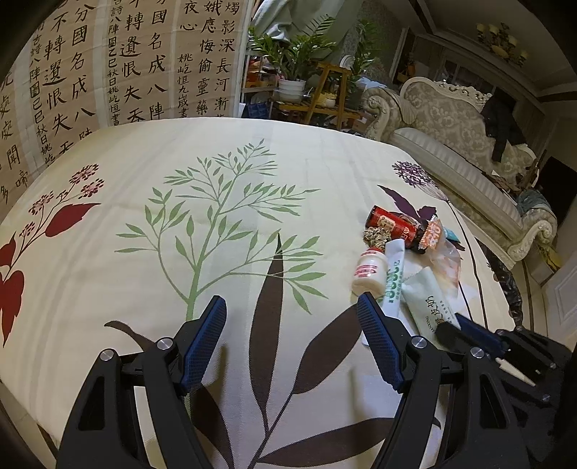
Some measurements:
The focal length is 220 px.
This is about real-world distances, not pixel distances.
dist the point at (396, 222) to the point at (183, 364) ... 8.2 inches
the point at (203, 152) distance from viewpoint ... 10.6 inches
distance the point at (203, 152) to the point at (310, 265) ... 8.6 inches
